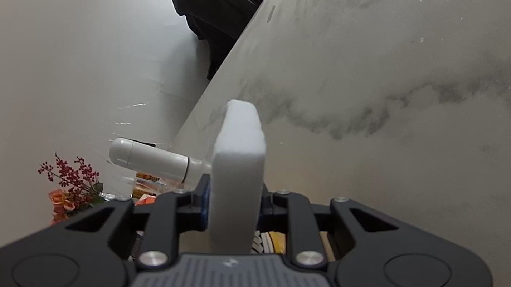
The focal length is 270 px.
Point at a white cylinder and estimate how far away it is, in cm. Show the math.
Pixel: (150, 160)
Opposite edges: (151, 175), (159, 148)
Size in the image = √((159 − 151)² + (175 − 148)²) = 28 px
True size ≈ 6.5 cm
Distance from the camera = focal length × true size / size in the image = 270 × 6.5 / 28 = 62.7 cm
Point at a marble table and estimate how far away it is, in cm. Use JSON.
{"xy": [386, 38], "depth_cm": 14.9}
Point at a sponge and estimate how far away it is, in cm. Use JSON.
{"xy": [237, 171], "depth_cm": 8.7}
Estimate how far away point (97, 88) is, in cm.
107.7
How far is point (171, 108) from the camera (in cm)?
120.0
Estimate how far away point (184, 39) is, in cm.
139.3
